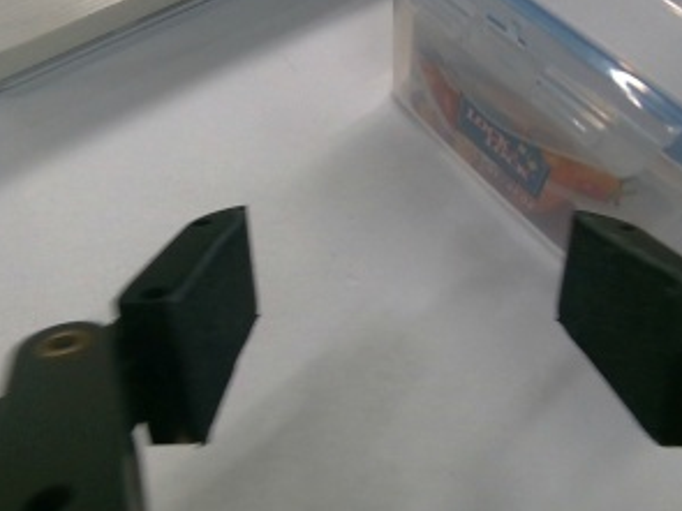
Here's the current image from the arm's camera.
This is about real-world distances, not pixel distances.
**How far is the point at (643,70) from the point at (100,216)? Answer in a sentence.**
Going straight from the point at (643,70) to the point at (100,216) covers 0.207 m.

**Does the point at (618,364) lie beyond 0.04 m of the camera? (Y/N)**
Y.

**Work out how far the point at (410,489) is from the camera's viewpoint. Answer in a sentence.**
Looking through the camera, the point at (410,489) is about 0.123 m away.

**What distance separates the point at (618,364) from the point at (525,216)? Answer in a sentence.**
The distance of the point at (618,364) from the point at (525,216) is about 0.079 m.

**What is the Euclidean distance between the point at (350,347) and the point at (410,489)? Answer in a sentence.**
Going straight from the point at (350,347) to the point at (410,489) covers 0.040 m.

**The point at (643,70) closer than the point at (479,317)? (Y/N)**
N.

**Say whether the point at (350,347) is located less than 0.073 m from the camera that shot this. (Y/N)**
N.

**Compute the depth of the point at (525,216) in camera coordinates. Answer in a sentence.**
The point at (525,216) sits 0.157 m from the camera.

